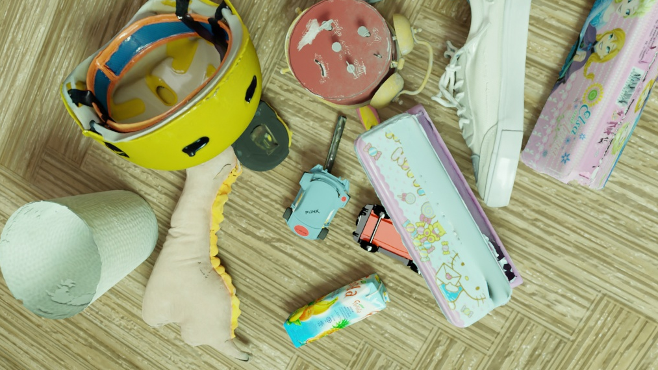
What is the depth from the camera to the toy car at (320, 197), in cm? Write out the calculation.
Edge pixels: (332, 174), (298, 236)
Physical size across the view ≈ 8.0 cm
Size in pixels = √((332 - 298)² + (236 - 174)²) = 71 px
Focal length ≈ 600 px
Depth = focal length · physical size / size in pixels = 600 · 8.0 / 71 = 67.6 cm
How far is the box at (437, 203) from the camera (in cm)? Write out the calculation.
Edge pixels: (382, 122), (490, 311)
Physical size across the view ≈ 22.3 cm
Size in pixels = √((490 - 382)² + (311 - 122)²) = 218 px
Depth = focal length · physical size / size in pixels = 600 · 22.3 / 218 = 61.4 cm
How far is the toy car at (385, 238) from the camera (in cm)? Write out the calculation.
Edge pixels: (376, 204), (414, 272)
Physical size across the view ≈ 8.7 cm
Size in pixels = √((414 - 376)² + (272 - 204)²) = 78 px
Depth = focal length · physical size / size in pixels = 600 · 8.7 / 78 = 66.9 cm
